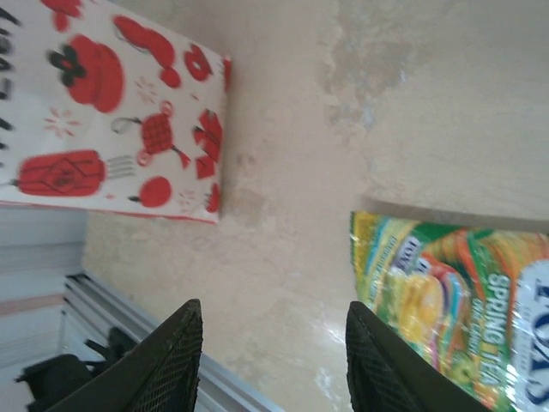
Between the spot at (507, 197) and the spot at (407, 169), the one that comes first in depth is the spot at (507, 197).
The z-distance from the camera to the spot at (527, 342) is 20.6 cm.
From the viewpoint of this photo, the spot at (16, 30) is 21.8 cm away.
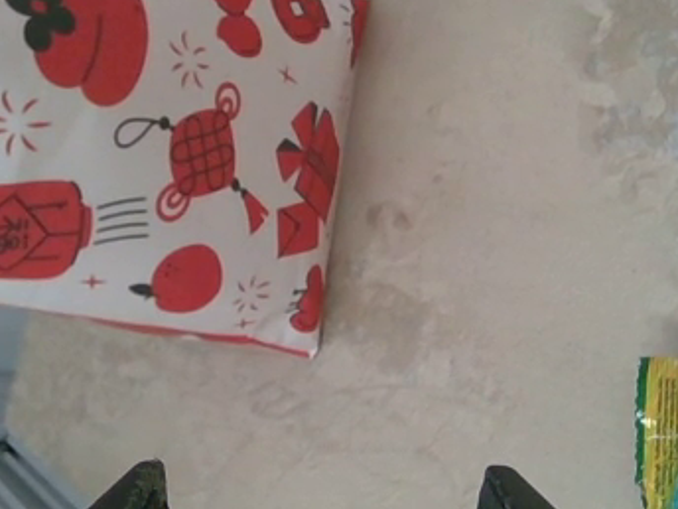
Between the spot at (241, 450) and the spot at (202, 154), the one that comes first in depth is the spot at (202, 154).
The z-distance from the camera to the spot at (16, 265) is 29.2 cm.
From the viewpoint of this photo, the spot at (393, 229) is 39.7 cm away.
